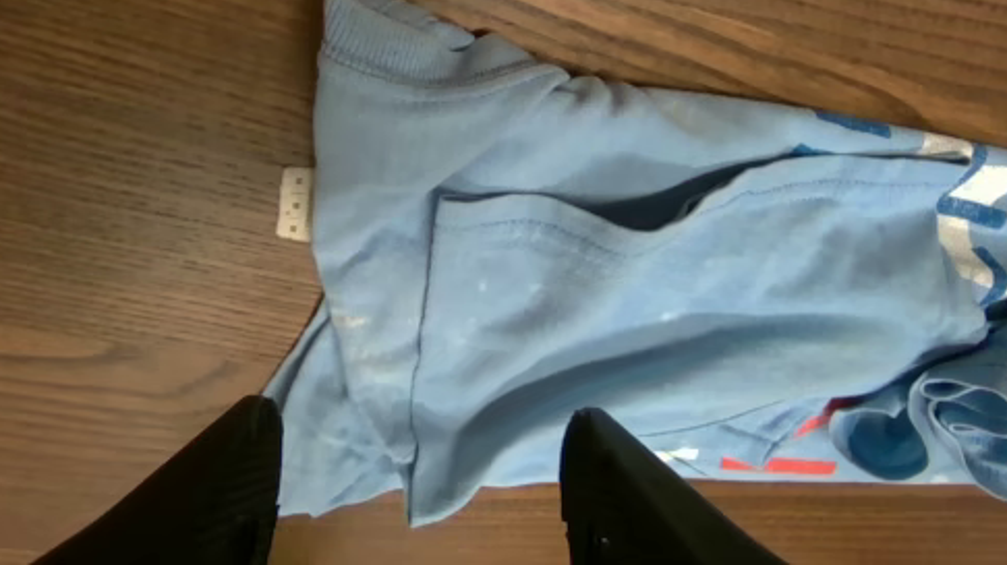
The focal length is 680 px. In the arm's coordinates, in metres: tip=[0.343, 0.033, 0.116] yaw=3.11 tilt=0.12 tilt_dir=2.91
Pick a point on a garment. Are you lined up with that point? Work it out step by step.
Garment: at (717, 265)
Spot straight below the gripper: (376, 121)
Offset right in the image ≈ 0.114 m
Offset up in the image ≈ -0.052 m
Image right, in the arm's axes = (cos(yaw), sin(yaw)) = (cos(3.11), sin(3.11)) = (-1.000, 0.032)
Image up, in the arm's axes = (-sin(yaw), cos(yaw)) = (-0.032, -1.000)
Move = offset right × image right + offset up × image up = 0.114 × (-1.000, 0.032) + (-0.052) × (-0.032, -1.000) = (-0.112, 0.056) m
Target = tip + move = (0.343, 0.033) + (-0.112, 0.056) = (0.231, 0.089) m
Length of the move = √((-0.112)² + 0.056²) = 0.125 m
Lined up (within 0.02 m)? 0.125 ≥ 0.02, so no
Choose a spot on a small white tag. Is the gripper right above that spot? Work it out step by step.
Small white tag: at (297, 179)
Spot straight below the gripper: (376, 121)
Offset right in the image ≈ -0.025 m
Offset up in the image ≈ -0.020 m
Image right, in the arm's axes = (cos(yaw), sin(yaw)) = (cos(3.11), sin(3.11)) = (-1.000, 0.032)
Image up, in the arm's axes = (-sin(yaw), cos(yaw)) = (-0.032, -1.000)
Move = offset right × image right + offset up × image up = -0.025 × (-1.000, 0.032) + (-0.020) × (-0.032, -1.000) = (0.026, 0.019) m
Target = tip + move = (0.343, 0.033) + (0.026, 0.019) = (0.369, 0.052) m
Length of the move = √(0.026² + 0.019²) = 0.032 m
Lined up (within 0.02 m)? 0.032 ≥ 0.02, so no
